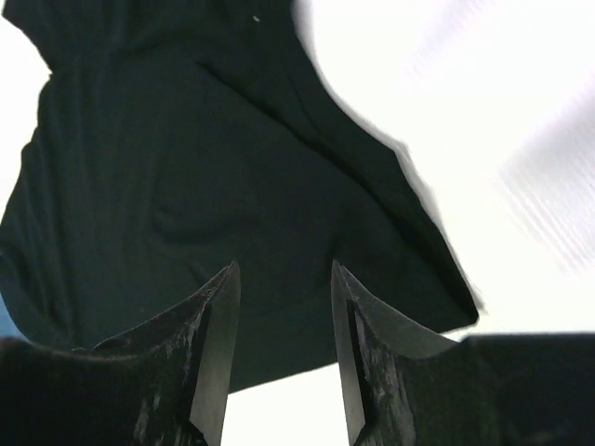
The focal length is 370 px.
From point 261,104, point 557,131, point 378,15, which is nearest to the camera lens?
point 557,131

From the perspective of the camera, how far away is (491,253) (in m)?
0.219

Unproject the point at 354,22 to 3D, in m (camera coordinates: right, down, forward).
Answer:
(0.034, -0.126, 0.225)

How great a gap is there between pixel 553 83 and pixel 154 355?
215mm

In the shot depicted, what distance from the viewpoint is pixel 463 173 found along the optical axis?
21.5cm

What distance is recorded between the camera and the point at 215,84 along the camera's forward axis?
0.948ft

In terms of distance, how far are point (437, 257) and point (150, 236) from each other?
29.4cm

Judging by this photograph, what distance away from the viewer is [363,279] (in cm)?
26.6

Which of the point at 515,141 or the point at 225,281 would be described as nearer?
the point at 225,281

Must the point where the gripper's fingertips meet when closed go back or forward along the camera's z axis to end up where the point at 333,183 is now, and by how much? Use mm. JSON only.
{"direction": "forward", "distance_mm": 106}

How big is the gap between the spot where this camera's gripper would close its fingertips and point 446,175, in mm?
129

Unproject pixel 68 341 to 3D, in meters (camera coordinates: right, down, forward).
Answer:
(-0.364, 0.183, 0.567)

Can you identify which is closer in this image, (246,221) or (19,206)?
(246,221)

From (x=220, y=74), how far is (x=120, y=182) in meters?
0.187

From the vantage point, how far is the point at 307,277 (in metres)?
0.291

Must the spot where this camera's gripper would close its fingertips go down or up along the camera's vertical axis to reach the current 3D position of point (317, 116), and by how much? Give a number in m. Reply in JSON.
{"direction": "up", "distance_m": 0.093}

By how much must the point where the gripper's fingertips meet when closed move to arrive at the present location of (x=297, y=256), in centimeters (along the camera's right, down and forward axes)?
(0.4, 0.6, 14.1)

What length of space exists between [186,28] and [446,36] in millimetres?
202

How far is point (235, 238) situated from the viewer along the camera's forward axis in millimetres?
320

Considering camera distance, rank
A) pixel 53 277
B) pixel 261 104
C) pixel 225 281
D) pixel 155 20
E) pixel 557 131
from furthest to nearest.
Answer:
pixel 53 277
pixel 155 20
pixel 261 104
pixel 557 131
pixel 225 281

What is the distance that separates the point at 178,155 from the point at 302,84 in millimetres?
140

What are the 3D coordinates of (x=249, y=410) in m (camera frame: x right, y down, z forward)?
(-0.054, 0.197, 0.386)

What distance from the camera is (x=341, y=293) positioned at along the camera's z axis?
0.377ft

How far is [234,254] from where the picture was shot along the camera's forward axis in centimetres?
32.7

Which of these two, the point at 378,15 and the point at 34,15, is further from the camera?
the point at 34,15

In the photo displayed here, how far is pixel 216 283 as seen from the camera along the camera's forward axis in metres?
0.122

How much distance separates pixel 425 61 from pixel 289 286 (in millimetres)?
192
